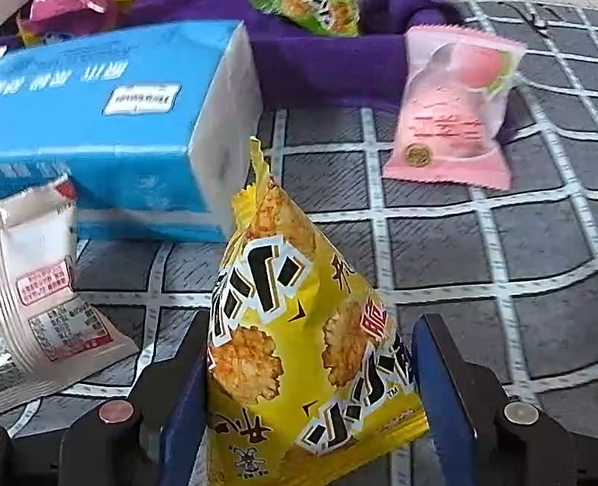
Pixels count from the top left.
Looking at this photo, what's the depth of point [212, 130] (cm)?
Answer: 15.2
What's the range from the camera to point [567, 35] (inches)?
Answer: 9.7
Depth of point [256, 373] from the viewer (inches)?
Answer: 3.3
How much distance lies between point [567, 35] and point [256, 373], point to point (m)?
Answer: 0.295
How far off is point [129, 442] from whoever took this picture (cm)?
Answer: 7.2
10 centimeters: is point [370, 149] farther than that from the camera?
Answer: yes
